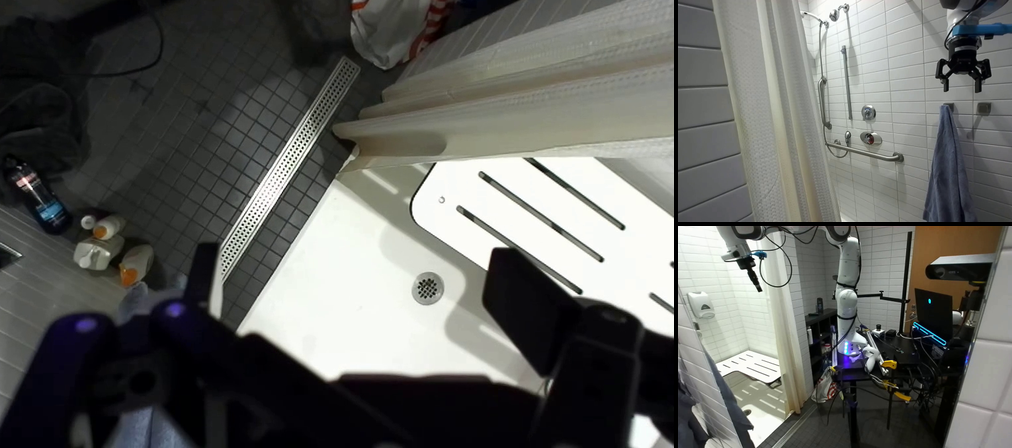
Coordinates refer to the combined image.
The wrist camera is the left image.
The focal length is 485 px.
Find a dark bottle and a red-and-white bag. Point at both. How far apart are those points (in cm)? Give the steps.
Dark bottle: at (41, 197), depth ≈ 136.6 cm
Red-and-white bag: at (391, 19), depth ≈ 141.3 cm
Gap across the image ≈ 112.7 cm
Depth gap = 141.3 - 136.6 = 4.7 cm
Total distance = √(gap across the image² + depth gap²) = √(112.7² + 4.7²) = 112.8 cm
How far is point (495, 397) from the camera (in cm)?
9.1
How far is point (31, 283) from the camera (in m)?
1.038
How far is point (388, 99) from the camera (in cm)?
143.6
